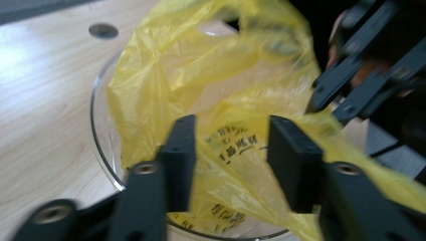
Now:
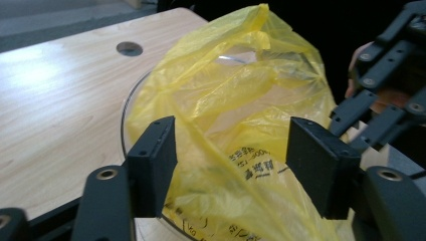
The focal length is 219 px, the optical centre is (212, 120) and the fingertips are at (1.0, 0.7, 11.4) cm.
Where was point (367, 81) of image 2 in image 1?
[351, 46]
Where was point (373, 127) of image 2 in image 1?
[356, 96]
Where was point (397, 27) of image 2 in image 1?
out of view
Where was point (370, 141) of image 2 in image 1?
[355, 109]
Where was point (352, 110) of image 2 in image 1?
[336, 80]
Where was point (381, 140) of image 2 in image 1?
[365, 108]
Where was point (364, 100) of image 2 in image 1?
[347, 69]
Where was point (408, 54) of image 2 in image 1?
[391, 18]
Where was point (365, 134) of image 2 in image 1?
[349, 103]
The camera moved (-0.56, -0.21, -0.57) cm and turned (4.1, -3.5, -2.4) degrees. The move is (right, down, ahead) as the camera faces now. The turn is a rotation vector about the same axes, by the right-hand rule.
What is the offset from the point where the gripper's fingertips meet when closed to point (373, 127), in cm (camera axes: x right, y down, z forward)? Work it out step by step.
Match in image 1: (356, 96)
Lens distortion: small
Without the rotation = (356, 96) rotated by (-4.1, 3.5, 2.4) degrees = (376, 118)
Parallax in y = 118 − 127 = -9 px, too small to triangulate
Depth ≈ 13.5 cm
Right of the camera = (x − centre x) × depth ÷ focal length = (373 − 212) × 13.5 ÷ 219 = 9.9 cm
Down from the camera = (y − centre y) × depth ÷ focal length = (127 − 120) × 13.5 ÷ 219 = 0.4 cm
From the fingertips = (right, down, depth) − fingertips = (9.9, 0.4, 13.5) − (1.0, 0.7, 11.4) = (8.9, -0.3, 2.1) cm
Is that point where the fingertips would close? no
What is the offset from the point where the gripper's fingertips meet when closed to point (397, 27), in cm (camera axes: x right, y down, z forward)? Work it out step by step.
Match in image 1: out of view, so can't triangulate
Depth ≈ 14.7 cm
Right of the camera = (x − centre x) × depth ÷ focal length = (397 − 212) × 14.7 ÷ 219 = 12.4 cm
Down from the camera = (y − centre y) × depth ÷ focal length = (27 − 120) × 14.7 ÷ 219 = -6.2 cm
From the fingertips = (right, down, depth) − fingertips = (12.4, -6.2, 14.7) − (1.0, 0.7, 11.4) = (11.4, -6.9, 3.3) cm
Is that point where the fingertips would close? no
